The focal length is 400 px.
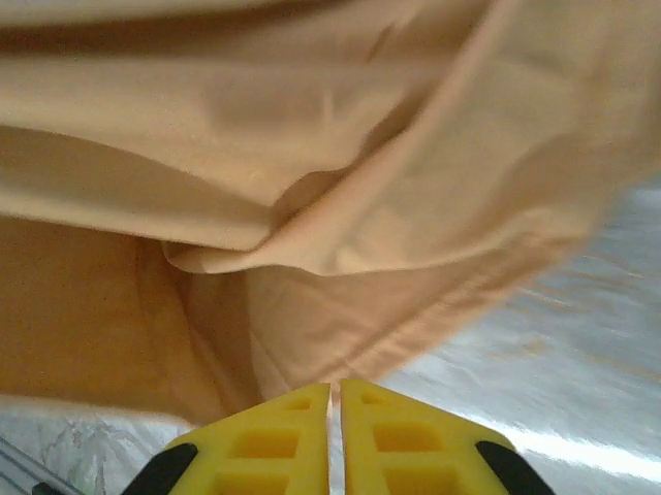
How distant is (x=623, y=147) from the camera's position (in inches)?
5.45

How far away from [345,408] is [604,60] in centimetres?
14.9

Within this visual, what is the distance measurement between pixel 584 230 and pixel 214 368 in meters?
0.22

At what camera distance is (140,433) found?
0.32m

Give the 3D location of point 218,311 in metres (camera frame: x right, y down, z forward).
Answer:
(-0.074, 0.042, 0.262)

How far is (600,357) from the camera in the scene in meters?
0.14

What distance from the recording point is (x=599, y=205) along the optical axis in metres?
0.14

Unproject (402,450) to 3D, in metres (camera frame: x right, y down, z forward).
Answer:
(0.013, 0.037, 0.074)

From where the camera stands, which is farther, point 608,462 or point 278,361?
point 278,361

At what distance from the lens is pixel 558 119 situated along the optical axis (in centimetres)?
14.9

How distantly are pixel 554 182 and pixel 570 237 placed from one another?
0.071 ft

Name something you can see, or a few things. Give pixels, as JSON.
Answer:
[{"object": "cloth", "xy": [310, 124]}]

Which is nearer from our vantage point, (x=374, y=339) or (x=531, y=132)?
(x=531, y=132)

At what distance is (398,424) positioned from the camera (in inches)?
2.81

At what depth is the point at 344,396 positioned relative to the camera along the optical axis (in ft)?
0.27

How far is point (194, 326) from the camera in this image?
273 mm

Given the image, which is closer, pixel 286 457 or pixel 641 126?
pixel 286 457

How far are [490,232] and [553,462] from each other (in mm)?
93
